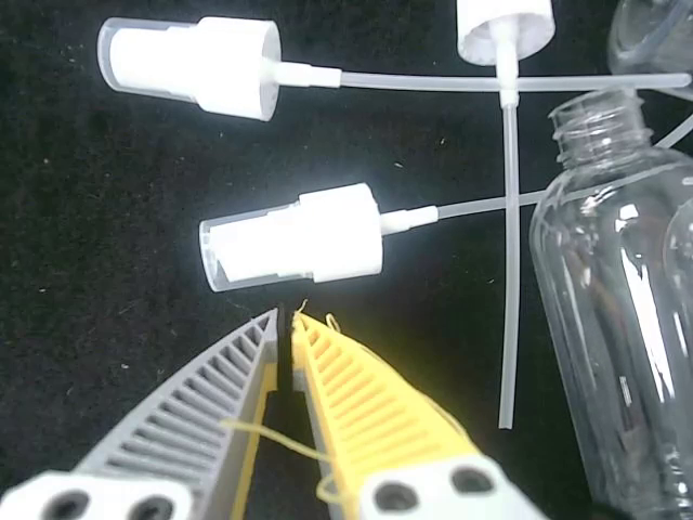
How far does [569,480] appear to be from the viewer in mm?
129

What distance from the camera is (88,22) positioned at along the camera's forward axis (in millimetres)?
132

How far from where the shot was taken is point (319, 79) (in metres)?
0.124

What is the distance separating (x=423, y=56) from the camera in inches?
5.33

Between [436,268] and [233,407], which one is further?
[436,268]

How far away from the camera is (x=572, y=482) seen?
12.9cm

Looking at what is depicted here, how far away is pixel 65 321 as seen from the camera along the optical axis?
0.130 metres

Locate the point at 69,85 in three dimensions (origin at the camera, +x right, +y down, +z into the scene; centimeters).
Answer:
(-7.0, -4.5, 13.1)

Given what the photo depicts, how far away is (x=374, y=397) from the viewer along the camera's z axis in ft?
0.299

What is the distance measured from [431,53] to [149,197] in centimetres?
8.6

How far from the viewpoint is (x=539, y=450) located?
0.426 ft

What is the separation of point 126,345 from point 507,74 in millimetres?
120

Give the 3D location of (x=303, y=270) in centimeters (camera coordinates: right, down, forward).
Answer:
(-0.7, 0.4, 11.5)

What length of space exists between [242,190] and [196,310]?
0.034 m

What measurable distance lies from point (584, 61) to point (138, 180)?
12.5 cm

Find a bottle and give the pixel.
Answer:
[617,294]

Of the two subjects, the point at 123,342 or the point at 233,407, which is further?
the point at 123,342
